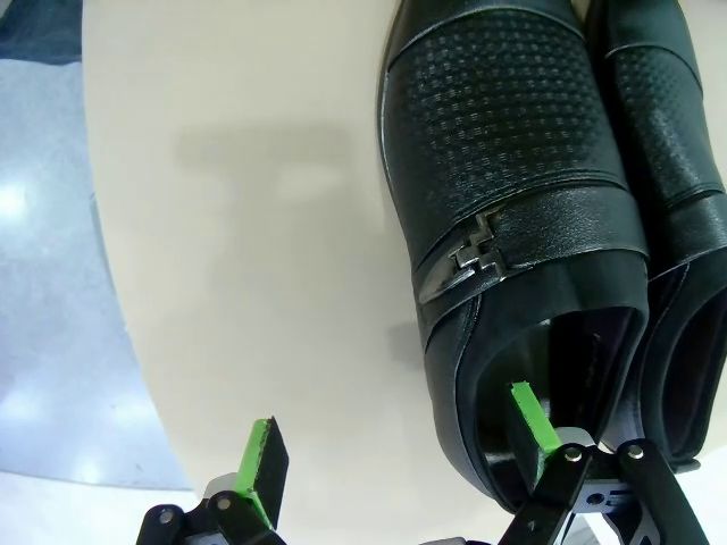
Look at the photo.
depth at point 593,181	4.6 inches.
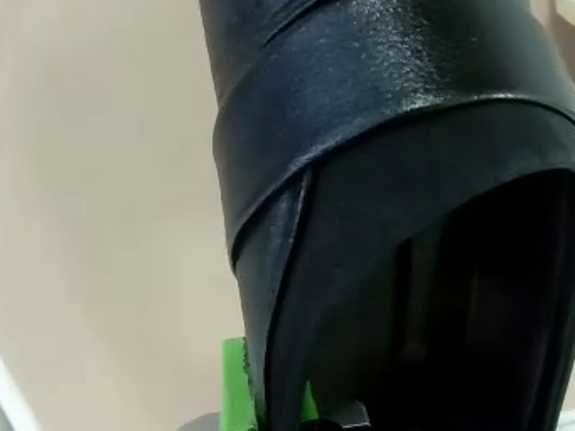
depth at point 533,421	5.0 inches.
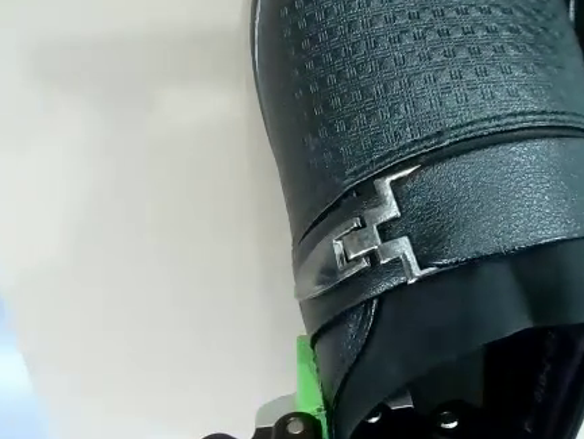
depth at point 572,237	3.3 inches.
